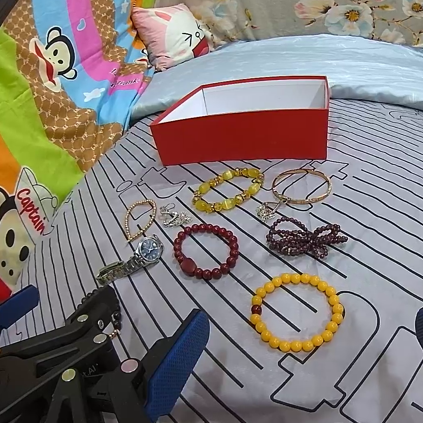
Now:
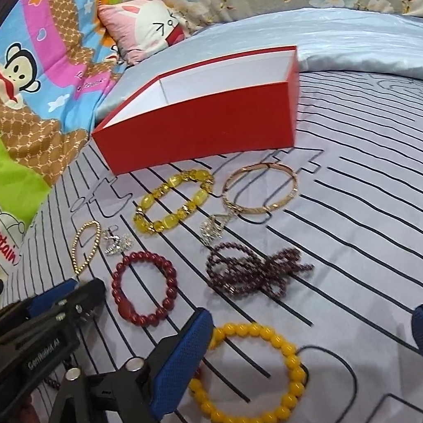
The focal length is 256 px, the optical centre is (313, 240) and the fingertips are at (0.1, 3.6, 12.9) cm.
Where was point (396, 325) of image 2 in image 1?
[405, 281]
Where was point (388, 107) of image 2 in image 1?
[396, 134]
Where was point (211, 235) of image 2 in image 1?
[266, 215]
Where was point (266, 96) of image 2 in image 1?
[305, 118]
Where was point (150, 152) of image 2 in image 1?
[200, 151]
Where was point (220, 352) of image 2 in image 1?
[276, 295]
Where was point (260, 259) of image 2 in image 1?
[309, 231]
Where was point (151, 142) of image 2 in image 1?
[200, 143]
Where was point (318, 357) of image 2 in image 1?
[351, 298]
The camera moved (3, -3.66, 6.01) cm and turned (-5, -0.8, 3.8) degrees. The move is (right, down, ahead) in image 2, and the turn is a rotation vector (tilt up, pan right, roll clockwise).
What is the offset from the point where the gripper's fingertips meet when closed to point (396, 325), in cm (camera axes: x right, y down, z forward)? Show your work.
In image 1: (405, 281)
Lens distortion: significant, but it mostly cancels in the depth
Corrected for the turn = (405, 281) rotated by (5, 0.8, -3.8) degrees = (410, 252)
Parallax in y = 252 − 325 = -73 px
Pixels from centre = 252 − 240 = 12 px
Depth = (focal length × move down − pixels from centre × move ahead) ÷ parallax = (256 × (-3.66) − 12 × 6.01) ÷ (-73) = (-936.96 − 72.12) ÷ (-73) = -1009.08 ÷ (-73) = 13.8 cm
Right of the camera ≈ 4.9 cm
Down from the camera ≈ 5.0 cm
Offset = (right, down, depth) − fingertips = (4.9, 5.0, 13.8) − (0.1, 3.6, 12.9) = (4.8, 1.4, 0.9) cm
Between the fingers? maybe
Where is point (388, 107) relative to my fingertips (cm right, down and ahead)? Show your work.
In image 1: (396, 134)
Lens distortion: too large to triangulate
Depth by eye ≈ 27.1 cm
Right of the camera ≈ 9.1 cm
Down from the camera ≈ -16.1 cm
Offset = (right, down, depth) − fingertips = (9.1, -16.1, 27.1) − (0.1, 3.6, 12.9) = (9.0, -19.7, 14.2) cm
Between the fingers? no
